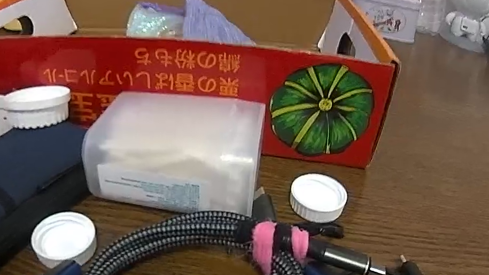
Across, is the frosted plastic container near (157, 151) bigger than 13 cm? True or false? false
Let me know the depth of the cardboard box near (324, 71). approximately 19.7 cm
